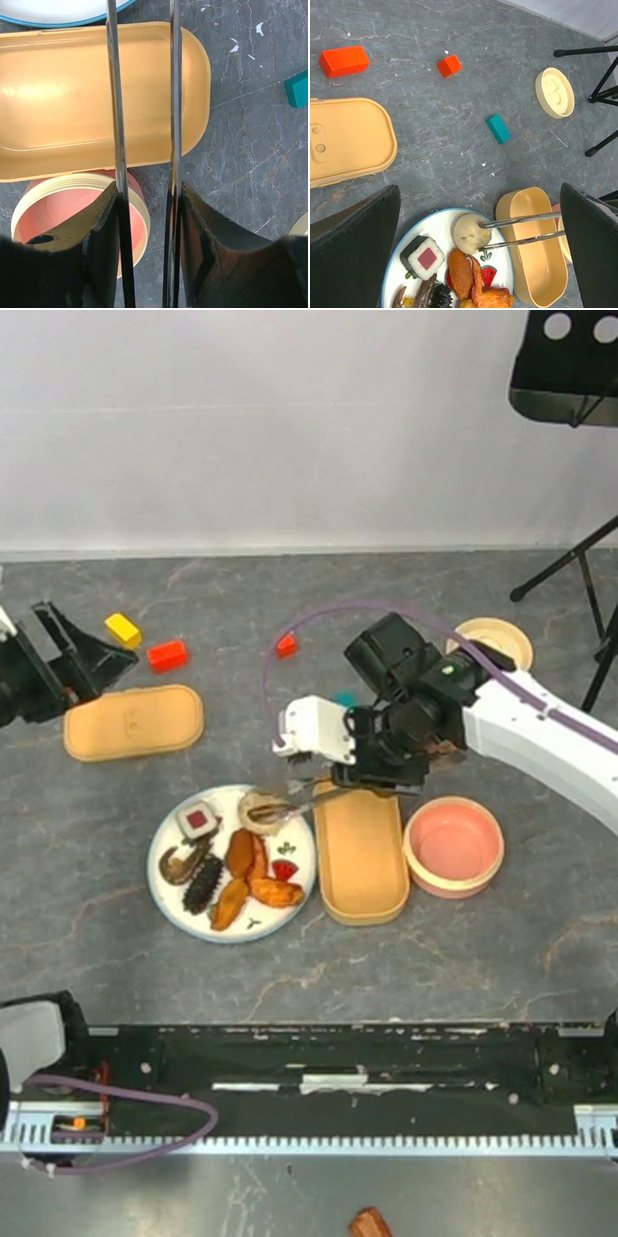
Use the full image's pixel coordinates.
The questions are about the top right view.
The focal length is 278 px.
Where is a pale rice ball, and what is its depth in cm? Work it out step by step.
Position in the image: (468, 232)
Endpoints: (457, 247), (486, 218)
Apparent span = √((486 − 457)² + (247 − 218)²) = 41 px
Actual span ≈ 5.6 cm
Depth = focal length × actual span ÷ apparent span = 278 × 5.6 ÷ 41 = 38.0 cm
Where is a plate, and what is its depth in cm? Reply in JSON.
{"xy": [441, 221], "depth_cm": 38.9}
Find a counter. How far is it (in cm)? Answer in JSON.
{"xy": [450, 148], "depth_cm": 44.1}
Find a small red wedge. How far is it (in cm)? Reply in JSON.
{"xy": [489, 274], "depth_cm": 42.5}
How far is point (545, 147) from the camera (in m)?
0.589
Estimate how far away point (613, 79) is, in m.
0.876
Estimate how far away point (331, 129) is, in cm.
33.2
